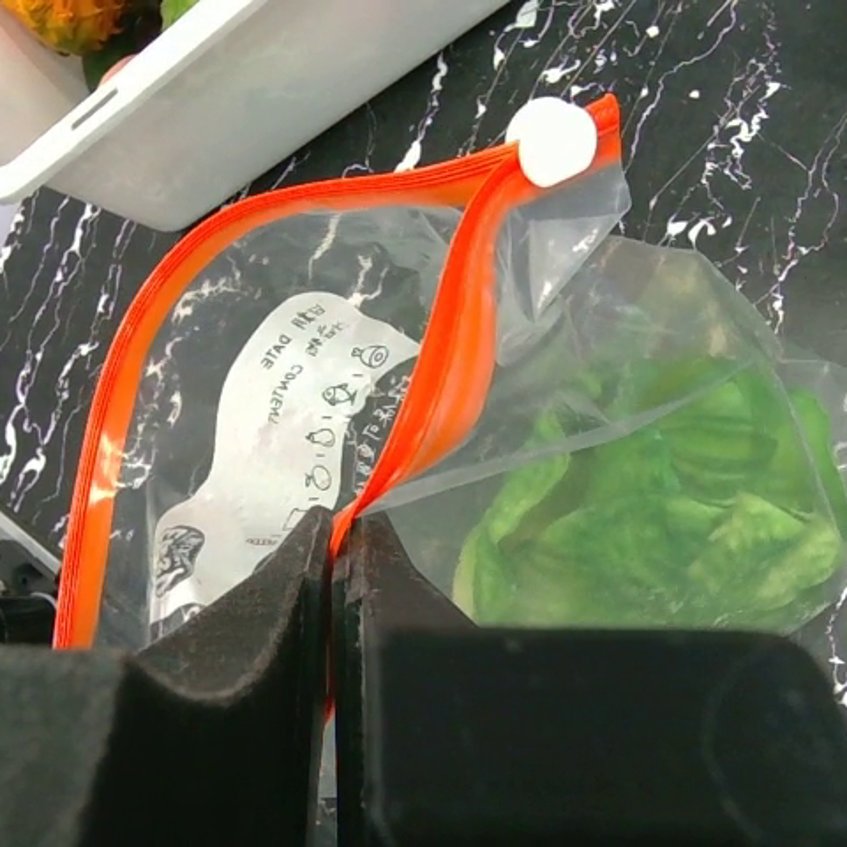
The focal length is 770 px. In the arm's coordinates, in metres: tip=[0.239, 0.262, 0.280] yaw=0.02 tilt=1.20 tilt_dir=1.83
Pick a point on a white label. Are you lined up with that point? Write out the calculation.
White label: at (314, 360)
Where the gripper would land, going straight down: (639, 581)
Offset right in the image ≈ -0.022 m
Offset up in the image ≈ 0.043 m
Image right, in the arm's axes = (cos(yaw), sin(yaw)) = (cos(0.02), sin(0.02)) = (1.000, 0.020)
Image up, in the arm's axes = (-sin(yaw), cos(yaw)) = (-0.020, 1.000)
Move = offset right * image right + offset up * image up = -0.022 * (1.000, 0.020) + 0.043 * (-0.020, 1.000) = (-0.023, 0.043) m
New position = tip + move = (0.239, 0.262) + (-0.023, 0.043) = (0.216, 0.305) m
Length of the move = sqrt((-0.023)^2 + 0.043^2) = 0.049 m
Lined up (within 0.02 m)? 0.049 >= 0.02, so no
